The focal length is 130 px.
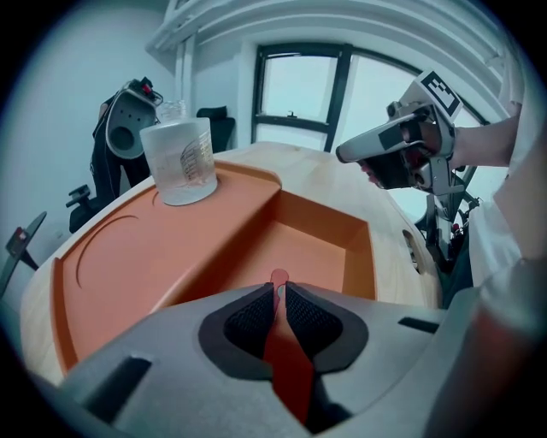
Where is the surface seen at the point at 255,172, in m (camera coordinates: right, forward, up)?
(-0.027, 0.158, 0.060)

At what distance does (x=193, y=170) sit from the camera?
0.311 ft

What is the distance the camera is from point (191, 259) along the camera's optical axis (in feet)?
0.23

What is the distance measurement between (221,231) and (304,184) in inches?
11.33

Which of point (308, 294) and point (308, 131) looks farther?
point (308, 131)

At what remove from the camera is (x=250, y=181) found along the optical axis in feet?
0.50

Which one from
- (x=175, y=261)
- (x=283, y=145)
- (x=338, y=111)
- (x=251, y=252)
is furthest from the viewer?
(x=338, y=111)

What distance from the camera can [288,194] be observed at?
0.15 metres

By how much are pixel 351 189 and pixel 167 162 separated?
0.42 m

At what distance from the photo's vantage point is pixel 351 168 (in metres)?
0.54

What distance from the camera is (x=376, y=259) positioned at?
168 millimetres

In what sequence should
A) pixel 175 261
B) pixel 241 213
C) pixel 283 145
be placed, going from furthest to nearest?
pixel 283 145 → pixel 241 213 → pixel 175 261

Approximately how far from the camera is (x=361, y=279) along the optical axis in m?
0.10

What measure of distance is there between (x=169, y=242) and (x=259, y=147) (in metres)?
0.69

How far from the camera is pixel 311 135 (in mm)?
1214

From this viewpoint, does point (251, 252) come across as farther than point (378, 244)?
No

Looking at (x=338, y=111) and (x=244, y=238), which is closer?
(x=244, y=238)

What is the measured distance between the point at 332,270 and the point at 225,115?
1596mm

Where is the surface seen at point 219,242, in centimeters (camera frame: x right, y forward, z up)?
(-4.0, 8.6, -1.6)

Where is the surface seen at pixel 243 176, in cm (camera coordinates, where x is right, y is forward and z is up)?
(-4.4, 16.2, 5.6)

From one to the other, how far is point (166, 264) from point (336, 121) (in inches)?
57.57

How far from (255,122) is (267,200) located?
5.395 ft

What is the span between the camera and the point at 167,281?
0.195 ft
